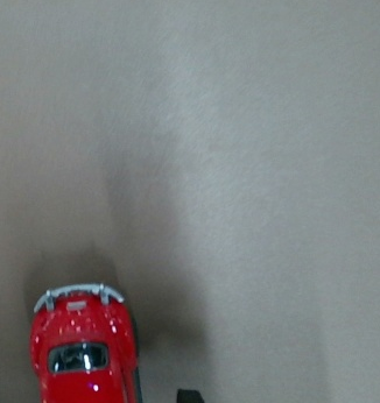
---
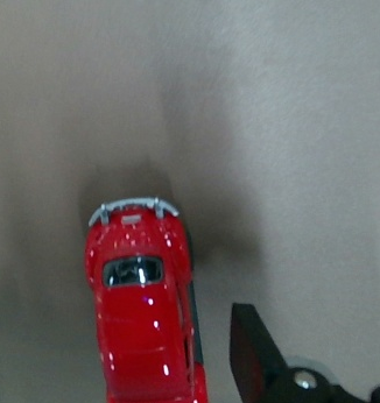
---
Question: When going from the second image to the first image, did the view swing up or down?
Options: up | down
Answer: up

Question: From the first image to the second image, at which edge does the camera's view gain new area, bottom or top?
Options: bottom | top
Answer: bottom

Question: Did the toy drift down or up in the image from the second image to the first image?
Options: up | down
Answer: down

